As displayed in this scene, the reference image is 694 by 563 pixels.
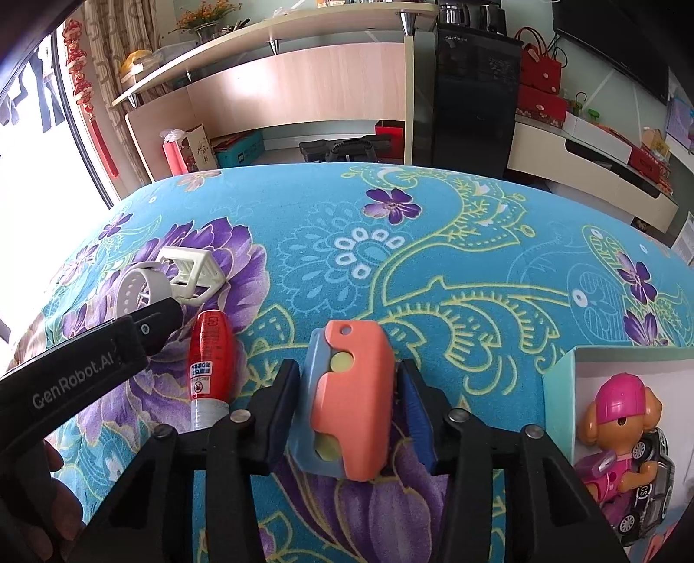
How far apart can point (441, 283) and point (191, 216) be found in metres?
0.24

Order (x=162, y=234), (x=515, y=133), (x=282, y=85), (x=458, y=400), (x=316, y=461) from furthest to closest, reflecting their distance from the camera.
(x=282, y=85) → (x=515, y=133) → (x=162, y=234) → (x=458, y=400) → (x=316, y=461)

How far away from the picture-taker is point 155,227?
229 millimetres

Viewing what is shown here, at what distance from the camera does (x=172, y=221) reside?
229mm

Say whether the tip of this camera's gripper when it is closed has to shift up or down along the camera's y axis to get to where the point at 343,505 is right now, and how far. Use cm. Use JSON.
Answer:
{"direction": "down", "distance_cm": 5.1}

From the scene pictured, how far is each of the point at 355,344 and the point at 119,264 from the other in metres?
0.26

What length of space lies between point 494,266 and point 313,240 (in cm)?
12.2

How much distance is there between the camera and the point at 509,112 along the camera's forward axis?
2.234ft

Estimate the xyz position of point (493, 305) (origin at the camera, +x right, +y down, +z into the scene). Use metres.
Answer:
(0.085, 0.004, 0.136)

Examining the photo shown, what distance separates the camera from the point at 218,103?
1.02 m

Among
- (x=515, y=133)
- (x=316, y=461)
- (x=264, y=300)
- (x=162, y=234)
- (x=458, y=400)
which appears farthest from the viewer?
(x=515, y=133)

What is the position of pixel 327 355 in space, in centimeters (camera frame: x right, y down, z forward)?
(-0.8, 2.4, 11.0)

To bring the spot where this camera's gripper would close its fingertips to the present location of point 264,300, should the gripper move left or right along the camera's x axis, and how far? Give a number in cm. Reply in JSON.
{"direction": "left", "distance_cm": 5.0}

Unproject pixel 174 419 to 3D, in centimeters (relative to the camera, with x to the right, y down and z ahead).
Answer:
(-9.2, 6.6, 11.1)

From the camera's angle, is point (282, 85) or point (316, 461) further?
point (282, 85)

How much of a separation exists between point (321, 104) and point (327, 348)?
1.29 metres

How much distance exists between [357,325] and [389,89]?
3.975 ft

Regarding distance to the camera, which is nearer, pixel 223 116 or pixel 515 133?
pixel 515 133

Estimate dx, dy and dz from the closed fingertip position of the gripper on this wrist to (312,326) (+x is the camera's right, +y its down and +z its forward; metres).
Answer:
(-0.019, -0.021, 0.011)

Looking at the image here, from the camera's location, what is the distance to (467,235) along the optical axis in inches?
6.57

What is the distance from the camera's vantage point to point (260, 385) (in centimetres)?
12.3

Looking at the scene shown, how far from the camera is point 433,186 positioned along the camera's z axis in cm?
20.2

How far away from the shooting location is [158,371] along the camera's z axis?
0.13 metres

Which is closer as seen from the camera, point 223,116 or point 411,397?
point 411,397

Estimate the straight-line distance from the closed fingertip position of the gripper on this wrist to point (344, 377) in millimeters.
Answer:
28

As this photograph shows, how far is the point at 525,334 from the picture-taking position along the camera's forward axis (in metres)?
0.12

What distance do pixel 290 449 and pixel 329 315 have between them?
2.88 inches
